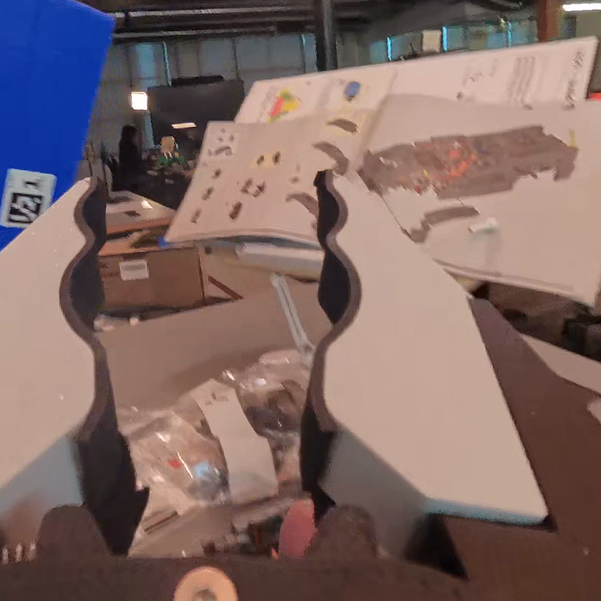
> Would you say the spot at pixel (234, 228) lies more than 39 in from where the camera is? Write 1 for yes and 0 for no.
0
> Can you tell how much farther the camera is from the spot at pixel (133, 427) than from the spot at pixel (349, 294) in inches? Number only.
19.9
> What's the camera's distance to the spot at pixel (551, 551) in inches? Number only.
2.6
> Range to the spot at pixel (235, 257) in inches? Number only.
25.5
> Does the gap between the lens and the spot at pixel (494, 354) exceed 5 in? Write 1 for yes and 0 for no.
0
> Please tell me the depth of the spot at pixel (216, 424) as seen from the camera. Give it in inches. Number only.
19.2
